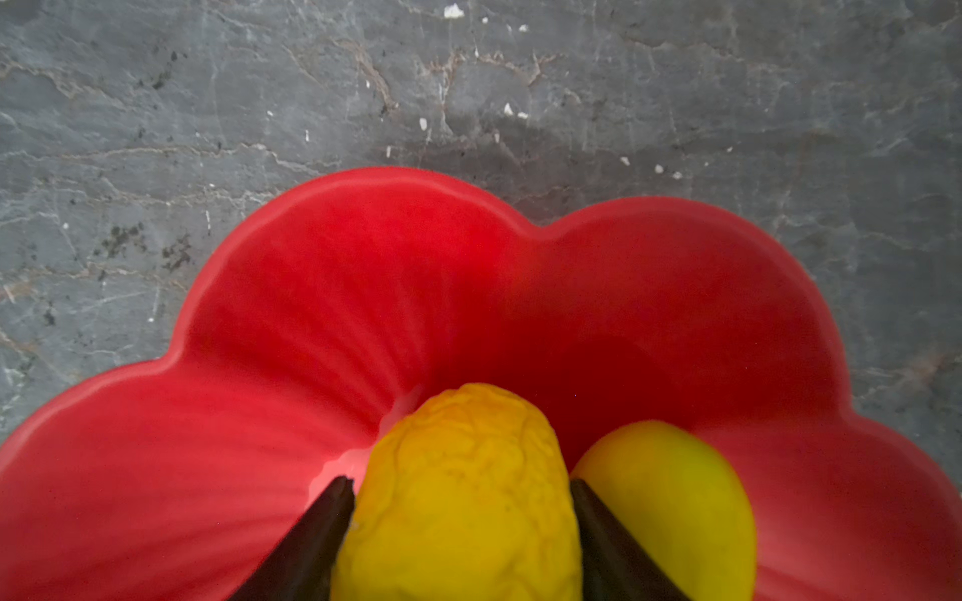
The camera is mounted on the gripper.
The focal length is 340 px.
Q: Starting at the wrinkled yellow fake fruit near [462, 520] in the picture, which direction, left or right, leads horizontally to the smooth yellow oval fake fruit near [666, 483]?
A: right
Q: Which arrow key, left or right, moves a cursor on this image from the smooth yellow oval fake fruit near [666, 483] toward the wrinkled yellow fake fruit near [462, 520]?
A: left
